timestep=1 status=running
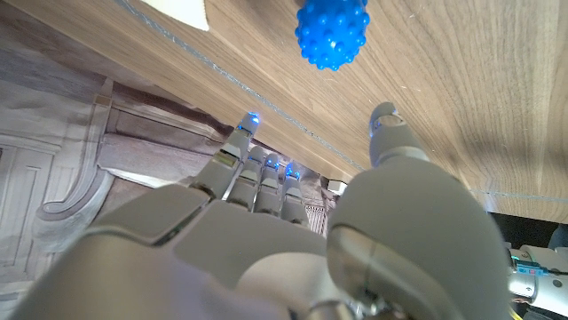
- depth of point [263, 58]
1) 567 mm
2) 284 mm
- 2)
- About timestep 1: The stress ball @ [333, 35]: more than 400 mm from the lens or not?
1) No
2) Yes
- 1)
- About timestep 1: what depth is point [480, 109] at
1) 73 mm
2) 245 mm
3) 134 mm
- 2)
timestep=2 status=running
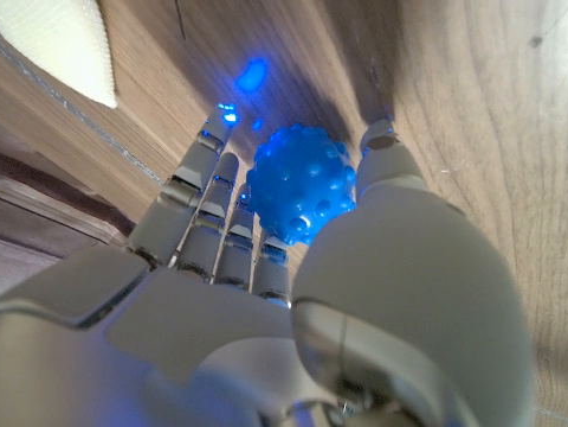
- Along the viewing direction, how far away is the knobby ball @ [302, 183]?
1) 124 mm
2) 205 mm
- 1)
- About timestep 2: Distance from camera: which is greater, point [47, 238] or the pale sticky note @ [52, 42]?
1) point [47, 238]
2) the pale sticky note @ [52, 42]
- 1)
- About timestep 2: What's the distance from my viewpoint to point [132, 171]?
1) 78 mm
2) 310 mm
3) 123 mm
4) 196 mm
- 2)
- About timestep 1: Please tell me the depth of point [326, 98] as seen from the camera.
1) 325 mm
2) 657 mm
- 1)
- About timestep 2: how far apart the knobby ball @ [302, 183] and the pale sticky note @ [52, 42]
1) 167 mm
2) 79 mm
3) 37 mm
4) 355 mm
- 1)
